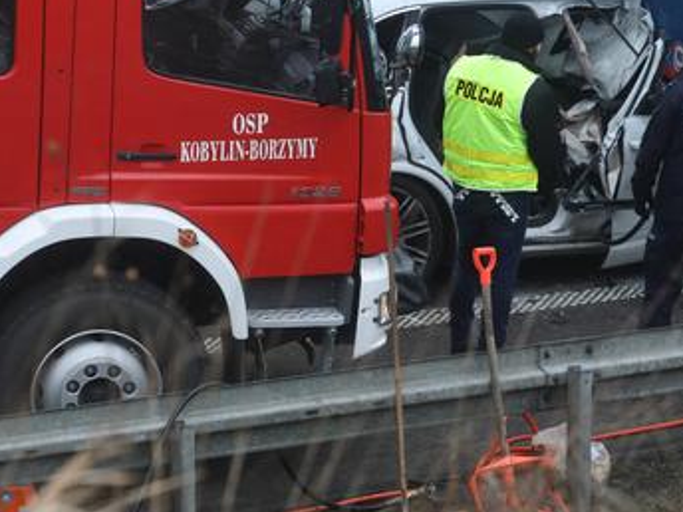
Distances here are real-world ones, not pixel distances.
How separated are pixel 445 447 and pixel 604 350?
169cm

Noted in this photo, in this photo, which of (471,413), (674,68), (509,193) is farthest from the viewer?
(674,68)

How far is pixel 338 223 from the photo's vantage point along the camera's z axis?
50.5 feet

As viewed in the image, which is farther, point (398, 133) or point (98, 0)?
point (398, 133)

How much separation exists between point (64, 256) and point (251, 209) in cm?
72

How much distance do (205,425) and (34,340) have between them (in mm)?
1561

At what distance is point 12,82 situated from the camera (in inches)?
565

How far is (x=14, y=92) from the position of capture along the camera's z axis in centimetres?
1435

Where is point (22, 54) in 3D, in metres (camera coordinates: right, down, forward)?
(-1.14, -0.72, 14.35)

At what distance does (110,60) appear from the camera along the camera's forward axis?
47.7 feet

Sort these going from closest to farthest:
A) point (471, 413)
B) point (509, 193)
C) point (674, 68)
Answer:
point (471, 413) < point (509, 193) < point (674, 68)

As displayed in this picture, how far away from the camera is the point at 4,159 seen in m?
14.4

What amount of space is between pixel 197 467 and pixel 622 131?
16.8 feet

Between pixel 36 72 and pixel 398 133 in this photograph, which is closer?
pixel 36 72

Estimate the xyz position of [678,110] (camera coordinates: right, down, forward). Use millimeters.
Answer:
(1425, -618, 17032)

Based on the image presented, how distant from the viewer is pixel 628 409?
1672 centimetres

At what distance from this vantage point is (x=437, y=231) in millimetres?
19840

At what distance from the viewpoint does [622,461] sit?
15617 mm

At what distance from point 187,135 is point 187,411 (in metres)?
1.69

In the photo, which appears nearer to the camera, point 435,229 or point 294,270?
point 294,270

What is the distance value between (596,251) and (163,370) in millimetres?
5509

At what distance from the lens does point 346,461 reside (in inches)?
627

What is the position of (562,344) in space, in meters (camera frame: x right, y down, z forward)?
(0.79, 0.31, 14.33)
